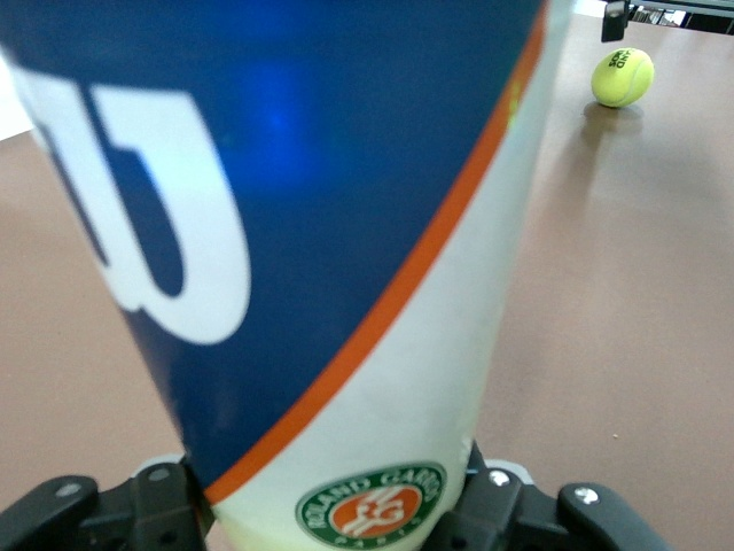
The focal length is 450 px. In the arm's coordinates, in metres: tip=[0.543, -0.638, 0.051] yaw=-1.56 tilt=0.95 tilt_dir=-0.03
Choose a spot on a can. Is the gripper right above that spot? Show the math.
Can: at (296, 177)
Spot straight below the gripper: (343, 507)
Error right in the image ≈ -0.003 m
Error up in the image ≈ -0.038 m, after correcting for the viewing angle (in raw pixels, the point is above the landing spot)
Image right, in the arm's axes = (cos(yaw), sin(yaw)) = (cos(-1.56), sin(-1.56)) = (0.011, -1.000)
Image up, in the arm's axes = (-sin(yaw), cos(yaw)) = (1.000, 0.011)
Move = error right * image right + error up * image up = -0.003 * (0.011, -1.000) + (-0.038) * (1.000, 0.011) = (-0.038, 0.003) m
Goal = tip + move = (0.543, -0.638) + (-0.038, 0.003) = (0.505, -0.635) m
Length of the move = sqrt((-0.038)^2 + 0.003^2) = 0.038 m
Lined up (within 0.02 m)? 0.038 >= 0.02, so no
